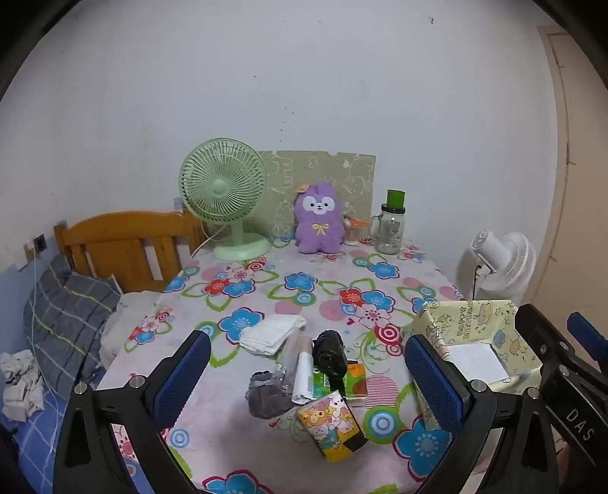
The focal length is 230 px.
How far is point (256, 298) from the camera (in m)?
0.47
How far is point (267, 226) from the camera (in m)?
0.77
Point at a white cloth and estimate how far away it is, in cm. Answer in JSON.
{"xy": [262, 338], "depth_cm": 32.0}
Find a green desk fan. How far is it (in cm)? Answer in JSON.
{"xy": [222, 175], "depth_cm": 47.2}
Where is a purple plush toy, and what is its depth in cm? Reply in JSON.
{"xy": [319, 230], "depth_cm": 63.8}
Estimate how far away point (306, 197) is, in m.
0.67
